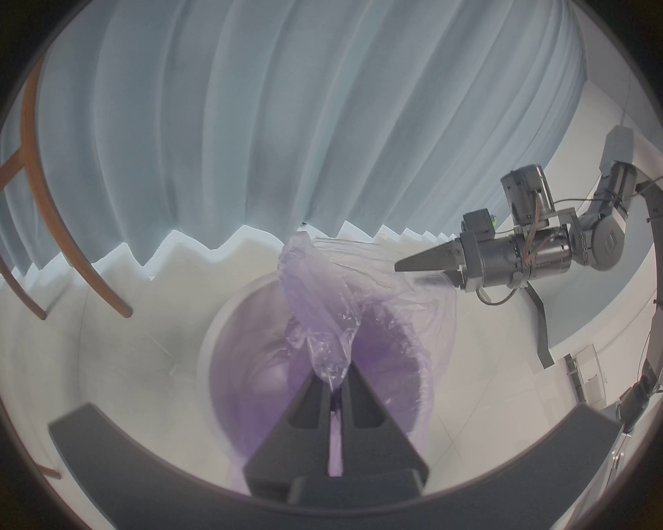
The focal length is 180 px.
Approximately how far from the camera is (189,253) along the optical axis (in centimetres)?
40.9

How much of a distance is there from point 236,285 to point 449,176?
2.908 feet

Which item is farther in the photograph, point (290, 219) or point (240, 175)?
point (290, 219)

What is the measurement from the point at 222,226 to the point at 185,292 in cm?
18.8

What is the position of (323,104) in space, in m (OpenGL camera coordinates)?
(-0.015, 0.296, -0.259)

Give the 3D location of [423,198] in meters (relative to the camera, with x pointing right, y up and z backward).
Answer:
(0.386, 0.283, -0.674)

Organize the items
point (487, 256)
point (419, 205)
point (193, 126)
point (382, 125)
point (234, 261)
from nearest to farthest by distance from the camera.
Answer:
point (487, 256), point (193, 126), point (382, 125), point (234, 261), point (419, 205)

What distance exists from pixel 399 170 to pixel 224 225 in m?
0.548

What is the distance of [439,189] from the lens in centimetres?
68.3

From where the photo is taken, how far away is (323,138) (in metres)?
0.354

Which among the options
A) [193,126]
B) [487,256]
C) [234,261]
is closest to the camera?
[487,256]

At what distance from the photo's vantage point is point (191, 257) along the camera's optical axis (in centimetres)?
40.6

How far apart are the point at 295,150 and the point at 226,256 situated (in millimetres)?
331

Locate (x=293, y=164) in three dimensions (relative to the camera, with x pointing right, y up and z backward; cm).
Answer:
(-8.1, 21.7, -34.8)

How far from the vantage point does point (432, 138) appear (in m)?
0.424

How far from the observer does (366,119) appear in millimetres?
346

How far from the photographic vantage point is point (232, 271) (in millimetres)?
435

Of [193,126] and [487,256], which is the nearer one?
[487,256]

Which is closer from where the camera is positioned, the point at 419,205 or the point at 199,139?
the point at 199,139

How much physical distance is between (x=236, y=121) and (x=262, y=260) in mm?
352

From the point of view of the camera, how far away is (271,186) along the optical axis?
0.397 metres

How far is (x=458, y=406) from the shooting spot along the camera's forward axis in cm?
37.3

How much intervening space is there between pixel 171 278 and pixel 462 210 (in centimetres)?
135.1
